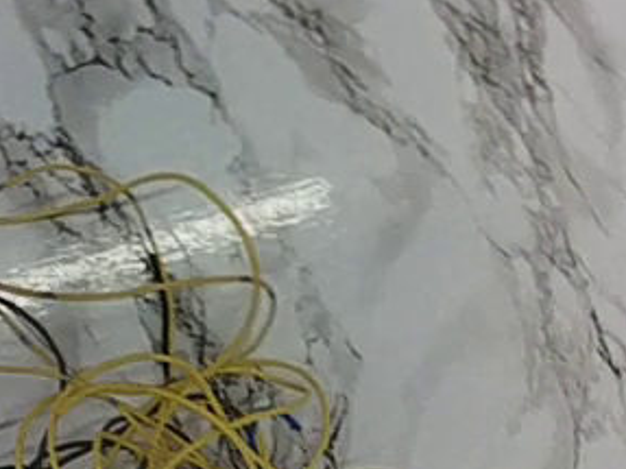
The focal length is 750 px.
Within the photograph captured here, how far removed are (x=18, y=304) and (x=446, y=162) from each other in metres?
0.153

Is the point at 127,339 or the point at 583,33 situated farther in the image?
the point at 583,33

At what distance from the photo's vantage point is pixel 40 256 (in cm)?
22.0

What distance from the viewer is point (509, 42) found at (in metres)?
0.281

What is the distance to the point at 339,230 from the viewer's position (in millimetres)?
251

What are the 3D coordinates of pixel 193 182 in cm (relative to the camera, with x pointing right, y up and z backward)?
(-3.8, 1.7, -23.7)

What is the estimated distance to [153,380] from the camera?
0.227 meters

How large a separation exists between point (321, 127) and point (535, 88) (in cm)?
9.2

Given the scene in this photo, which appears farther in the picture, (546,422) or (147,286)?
(546,422)

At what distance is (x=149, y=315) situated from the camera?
0.229 m

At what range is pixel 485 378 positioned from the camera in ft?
0.861

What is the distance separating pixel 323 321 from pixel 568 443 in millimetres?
111

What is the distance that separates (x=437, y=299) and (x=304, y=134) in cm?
7.3

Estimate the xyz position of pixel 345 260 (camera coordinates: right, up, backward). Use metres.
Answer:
(0.011, -0.009, -0.251)

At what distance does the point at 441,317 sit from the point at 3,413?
0.149m

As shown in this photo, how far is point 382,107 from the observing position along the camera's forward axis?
0.260 m

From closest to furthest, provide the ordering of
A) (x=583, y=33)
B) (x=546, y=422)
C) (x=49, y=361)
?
1. (x=49, y=361)
2. (x=546, y=422)
3. (x=583, y=33)

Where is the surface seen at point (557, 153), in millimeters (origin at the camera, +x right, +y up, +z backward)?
(95, 31, -282)

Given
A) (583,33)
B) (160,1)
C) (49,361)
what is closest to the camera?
(49,361)

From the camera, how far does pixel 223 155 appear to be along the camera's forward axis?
0.792ft

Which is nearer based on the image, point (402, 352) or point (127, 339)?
point (127, 339)

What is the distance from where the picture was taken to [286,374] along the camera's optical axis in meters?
0.240

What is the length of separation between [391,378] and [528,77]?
12.7 cm
